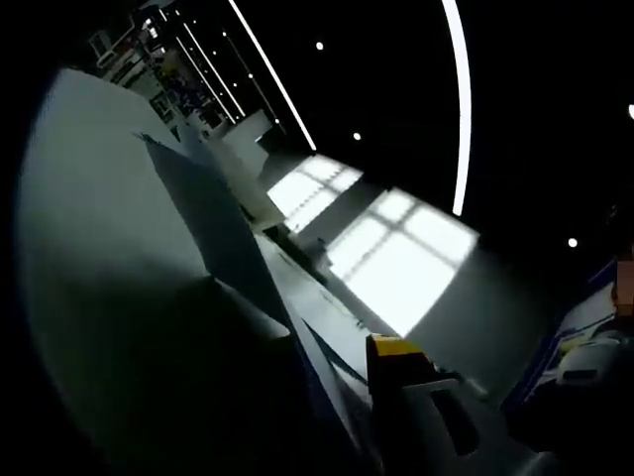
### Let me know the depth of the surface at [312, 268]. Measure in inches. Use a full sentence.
The camera sees the surface at [312, 268] at a depth of 101.8 inches.

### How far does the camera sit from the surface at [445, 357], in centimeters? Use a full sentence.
The camera sees the surface at [445, 357] at a depth of 191.0 centimeters.

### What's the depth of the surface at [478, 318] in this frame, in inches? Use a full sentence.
The z-distance from the camera to the surface at [478, 318] is 78.6 inches.

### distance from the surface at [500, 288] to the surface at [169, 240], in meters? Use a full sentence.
The actual distance between the surface at [500, 288] and the surface at [169, 240] is close to 3.109 meters.

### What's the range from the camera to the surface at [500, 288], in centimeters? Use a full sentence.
The surface at [500, 288] has a depth from the camera of 206.5 centimeters.

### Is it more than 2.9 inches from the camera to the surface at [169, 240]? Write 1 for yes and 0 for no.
1

